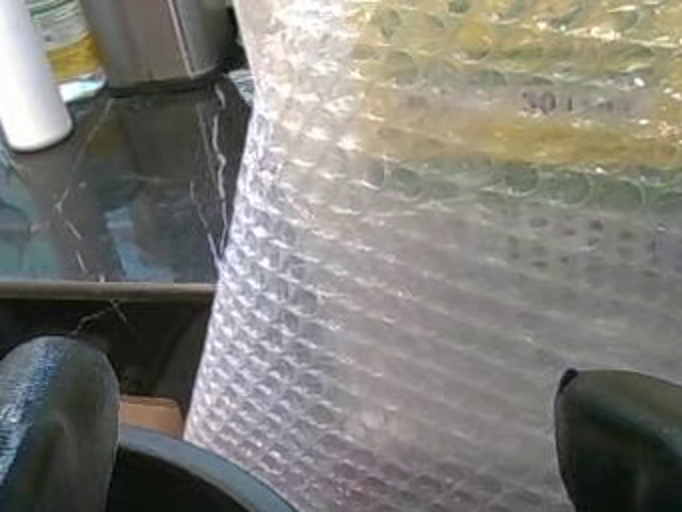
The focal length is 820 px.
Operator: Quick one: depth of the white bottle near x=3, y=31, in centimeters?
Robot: Roughly 61.7cm.
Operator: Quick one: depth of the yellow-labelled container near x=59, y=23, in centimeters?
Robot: Roughly 68.2cm.
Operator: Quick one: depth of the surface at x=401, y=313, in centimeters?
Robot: Roughly 20.7cm.
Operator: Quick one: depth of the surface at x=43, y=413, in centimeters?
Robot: Roughly 7.4cm.
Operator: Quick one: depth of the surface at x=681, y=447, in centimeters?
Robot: Roughly 7.6cm.
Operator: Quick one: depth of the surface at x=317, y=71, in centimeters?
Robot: Roughly 18.9cm.
